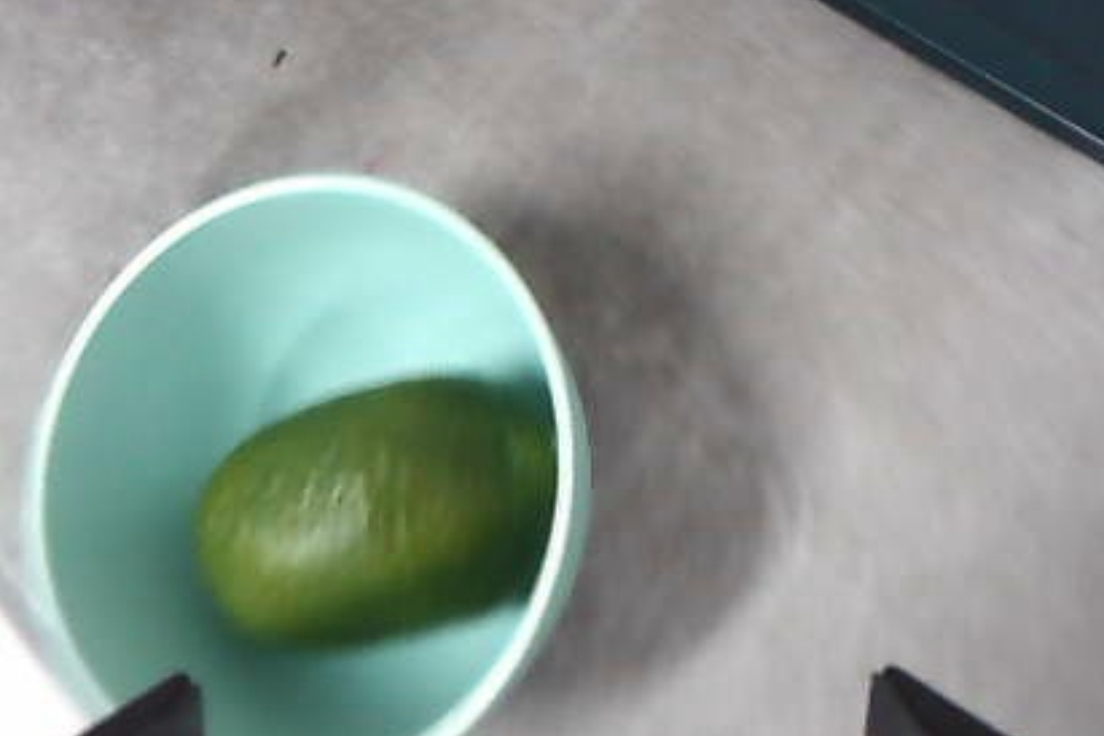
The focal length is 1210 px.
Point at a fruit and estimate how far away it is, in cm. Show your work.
Position in the image: (380, 511)
Edges: (355, 392), (405, 632)
Size in pixels = √((405 - 355)² + (632 - 392)²) = 245 px
Actual size ≈ 4.9 cm
Distance from the camera = focal length × actual size / size in pixels = 1210 × 4.9 / 245 = 24.2 cm
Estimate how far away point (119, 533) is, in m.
0.26
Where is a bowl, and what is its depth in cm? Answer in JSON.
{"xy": [127, 385], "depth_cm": 26.3}
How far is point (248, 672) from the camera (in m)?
0.26
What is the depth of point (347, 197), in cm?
24.4
